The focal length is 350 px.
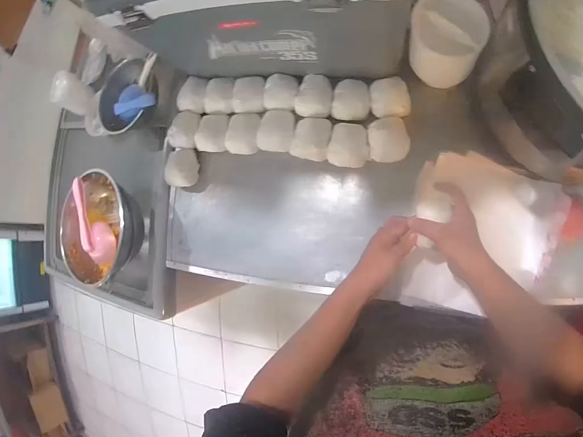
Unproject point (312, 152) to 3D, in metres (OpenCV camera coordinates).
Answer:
(0.038, -0.124, 0.660)

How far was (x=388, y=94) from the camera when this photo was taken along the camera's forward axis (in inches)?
24.09

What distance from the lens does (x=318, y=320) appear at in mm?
469

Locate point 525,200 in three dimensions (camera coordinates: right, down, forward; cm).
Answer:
(43.2, -3.0, 54.7)

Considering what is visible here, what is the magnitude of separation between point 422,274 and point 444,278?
46 mm

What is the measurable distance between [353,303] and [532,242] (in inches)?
14.44

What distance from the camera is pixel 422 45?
1.604 feet

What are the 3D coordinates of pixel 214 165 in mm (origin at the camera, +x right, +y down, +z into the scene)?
(-170, -108, 738)

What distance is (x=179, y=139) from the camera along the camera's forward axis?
0.76 metres

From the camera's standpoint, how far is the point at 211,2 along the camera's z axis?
0.39 metres

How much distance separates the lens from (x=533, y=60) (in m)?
0.30

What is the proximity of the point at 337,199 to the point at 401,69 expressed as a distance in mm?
280

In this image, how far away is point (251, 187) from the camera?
0.71m

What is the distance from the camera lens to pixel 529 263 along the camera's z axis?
53.5cm

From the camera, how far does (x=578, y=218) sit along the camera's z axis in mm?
509
